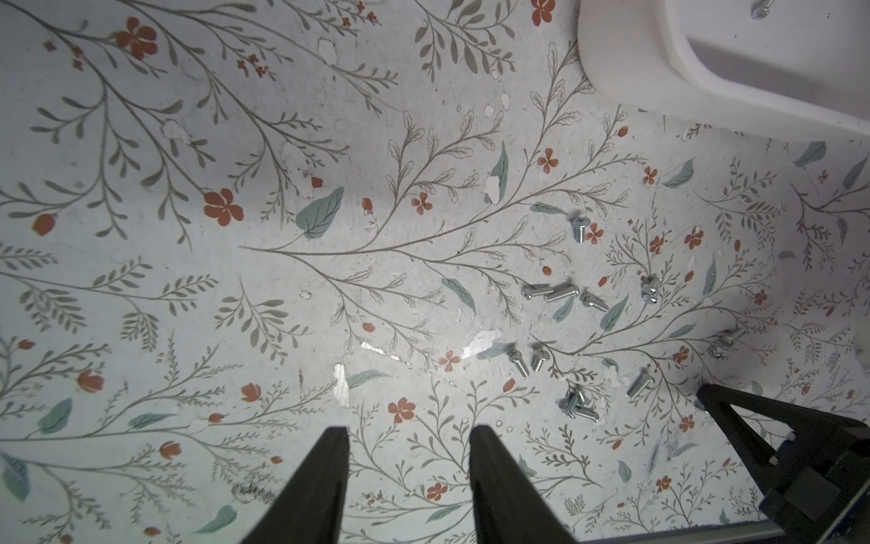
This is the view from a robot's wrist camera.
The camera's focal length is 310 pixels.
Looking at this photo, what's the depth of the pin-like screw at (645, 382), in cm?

24.7

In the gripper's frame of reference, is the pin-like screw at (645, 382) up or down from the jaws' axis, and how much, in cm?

10.0 down

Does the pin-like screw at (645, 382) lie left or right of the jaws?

right

